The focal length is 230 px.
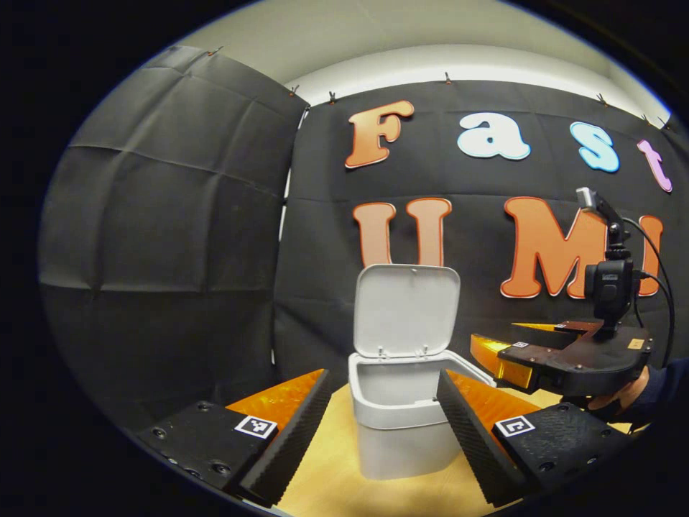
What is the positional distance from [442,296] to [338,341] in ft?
0.837

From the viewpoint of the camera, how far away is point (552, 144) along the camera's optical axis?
0.656 feet

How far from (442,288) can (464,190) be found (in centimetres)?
18.9

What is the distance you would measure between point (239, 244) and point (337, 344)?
25.8 centimetres

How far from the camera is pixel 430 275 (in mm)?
185

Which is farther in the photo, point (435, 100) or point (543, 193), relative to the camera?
point (435, 100)

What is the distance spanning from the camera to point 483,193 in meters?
0.267

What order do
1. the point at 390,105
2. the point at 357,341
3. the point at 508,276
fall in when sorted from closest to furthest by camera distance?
the point at 357,341, the point at 508,276, the point at 390,105

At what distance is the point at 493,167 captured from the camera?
0.257 m

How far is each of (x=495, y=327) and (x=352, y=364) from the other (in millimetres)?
217

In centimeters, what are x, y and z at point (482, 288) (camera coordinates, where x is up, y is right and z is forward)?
(-4.7, 18.5, 26.8)

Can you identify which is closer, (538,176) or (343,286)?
(538,176)

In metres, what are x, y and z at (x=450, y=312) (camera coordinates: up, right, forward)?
(-0.057, 0.096, 0.189)

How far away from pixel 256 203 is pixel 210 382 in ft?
1.206

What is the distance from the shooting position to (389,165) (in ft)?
1.101

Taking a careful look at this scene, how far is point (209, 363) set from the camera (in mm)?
302

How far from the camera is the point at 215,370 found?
31.0 centimetres

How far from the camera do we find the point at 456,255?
287 millimetres

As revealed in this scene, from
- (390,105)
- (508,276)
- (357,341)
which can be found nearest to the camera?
(357,341)

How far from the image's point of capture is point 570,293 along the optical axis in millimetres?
192

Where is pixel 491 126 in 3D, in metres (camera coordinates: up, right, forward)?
(0.243, 0.220, 0.249)

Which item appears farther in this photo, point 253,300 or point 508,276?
point 253,300

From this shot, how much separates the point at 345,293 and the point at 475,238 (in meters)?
0.224
